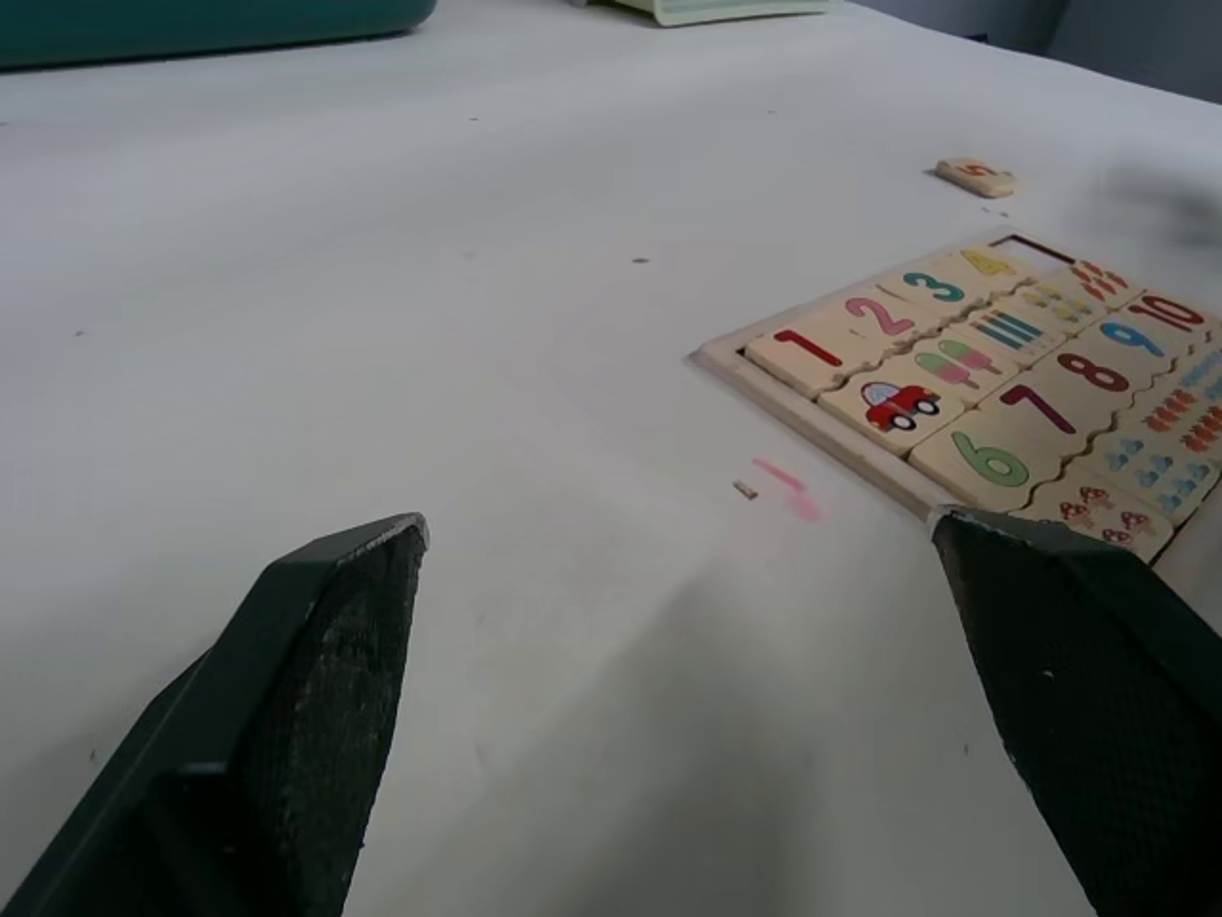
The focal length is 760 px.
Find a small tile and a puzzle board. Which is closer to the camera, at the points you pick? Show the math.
Small tile: at (1079, 501), depth ~ 18.2 cm
Puzzle board: at (1003, 373), depth ~ 22.5 cm
Depths: 18.2 < 22.5
Closer to the camera: small tile
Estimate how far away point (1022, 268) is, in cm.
28.9
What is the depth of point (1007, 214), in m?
0.35
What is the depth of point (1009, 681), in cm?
8.4
